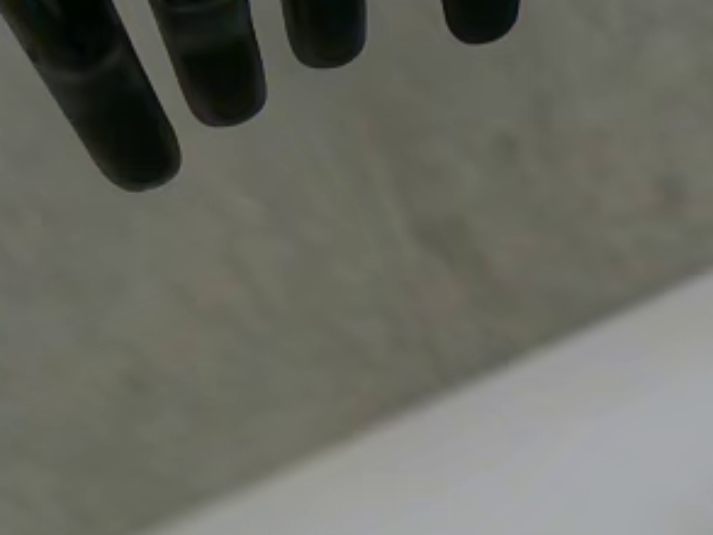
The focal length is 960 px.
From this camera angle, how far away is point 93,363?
0.660m

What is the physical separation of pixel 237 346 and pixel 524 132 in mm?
255

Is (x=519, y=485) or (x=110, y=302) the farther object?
(x=110, y=302)

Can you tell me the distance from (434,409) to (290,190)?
0.592 ft

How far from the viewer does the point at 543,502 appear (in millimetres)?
452

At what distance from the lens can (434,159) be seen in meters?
0.692

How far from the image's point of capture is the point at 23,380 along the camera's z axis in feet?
2.141

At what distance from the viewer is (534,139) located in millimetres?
705

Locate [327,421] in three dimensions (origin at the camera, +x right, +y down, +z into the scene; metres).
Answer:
(-0.020, 0.111, 0.689)

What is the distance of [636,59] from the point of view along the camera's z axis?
715 millimetres

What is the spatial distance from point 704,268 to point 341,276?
288mm

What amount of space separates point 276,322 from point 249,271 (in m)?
0.039

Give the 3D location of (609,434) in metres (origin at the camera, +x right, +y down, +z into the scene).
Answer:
(0.136, 0.089, 0.497)

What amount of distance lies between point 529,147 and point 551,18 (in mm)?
92

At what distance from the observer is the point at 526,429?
55.9cm

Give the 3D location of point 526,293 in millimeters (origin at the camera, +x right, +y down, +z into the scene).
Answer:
(128, 19, 711)

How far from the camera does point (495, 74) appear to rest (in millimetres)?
696

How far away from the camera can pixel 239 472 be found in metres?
0.680

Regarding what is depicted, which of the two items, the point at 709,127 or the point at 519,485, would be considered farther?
the point at 709,127

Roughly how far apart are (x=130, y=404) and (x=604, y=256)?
35.9 centimetres
